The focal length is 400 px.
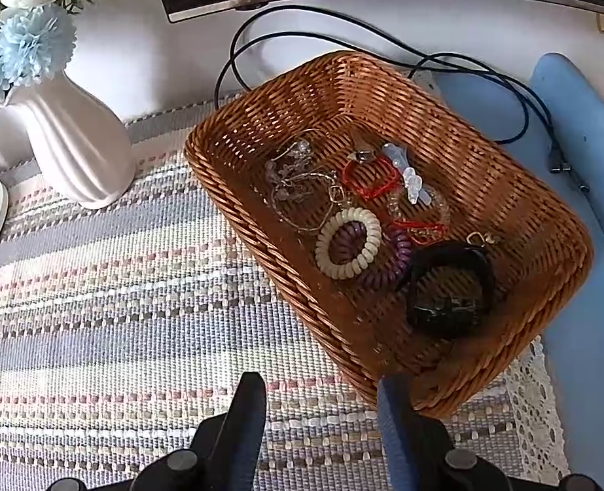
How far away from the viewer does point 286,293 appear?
0.798 ft

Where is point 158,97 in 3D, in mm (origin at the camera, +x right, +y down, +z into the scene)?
(-173, -180, 440)

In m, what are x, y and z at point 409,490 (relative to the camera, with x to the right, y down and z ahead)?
(0.021, 0.049, 0.069)

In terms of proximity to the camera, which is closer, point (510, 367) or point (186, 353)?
point (510, 367)

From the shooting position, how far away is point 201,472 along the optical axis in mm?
73

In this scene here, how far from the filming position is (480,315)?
231mm

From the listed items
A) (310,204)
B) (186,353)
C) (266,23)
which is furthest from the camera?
(266,23)

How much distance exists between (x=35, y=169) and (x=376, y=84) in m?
0.434

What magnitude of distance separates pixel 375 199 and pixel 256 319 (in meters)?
0.131

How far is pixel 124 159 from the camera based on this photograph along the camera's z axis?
0.372 m

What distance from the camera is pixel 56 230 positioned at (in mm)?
385

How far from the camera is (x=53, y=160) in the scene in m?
0.315

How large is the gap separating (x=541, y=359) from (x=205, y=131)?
1.062ft

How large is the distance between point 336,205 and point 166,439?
224mm

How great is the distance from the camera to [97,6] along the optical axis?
12.85 inches

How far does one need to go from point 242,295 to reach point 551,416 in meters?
0.257

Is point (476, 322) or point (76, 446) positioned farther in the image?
point (76, 446)

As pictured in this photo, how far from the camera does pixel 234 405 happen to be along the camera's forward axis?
0.099m

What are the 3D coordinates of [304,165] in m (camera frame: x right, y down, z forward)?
(0.002, -0.069, 0.346)

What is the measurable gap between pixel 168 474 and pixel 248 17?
0.418m

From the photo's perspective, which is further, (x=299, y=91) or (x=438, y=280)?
(x=299, y=91)

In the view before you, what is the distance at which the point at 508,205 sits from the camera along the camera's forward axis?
0.277 m

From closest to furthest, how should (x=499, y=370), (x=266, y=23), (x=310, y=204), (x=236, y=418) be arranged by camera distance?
(x=236, y=418), (x=499, y=370), (x=310, y=204), (x=266, y=23)
